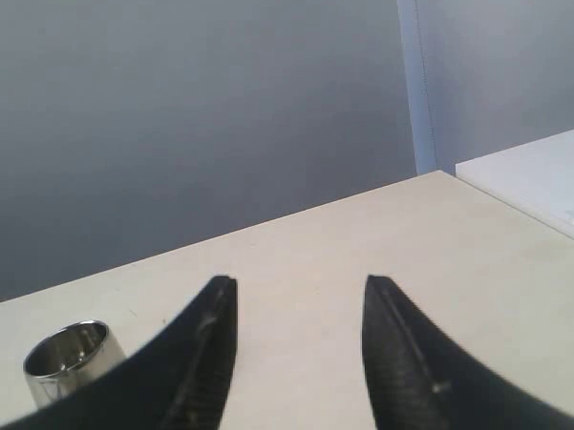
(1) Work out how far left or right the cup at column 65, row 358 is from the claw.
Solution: Left by 0.202m.
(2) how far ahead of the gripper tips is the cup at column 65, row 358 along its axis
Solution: 0.231m.
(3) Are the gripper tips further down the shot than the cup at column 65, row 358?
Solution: No.
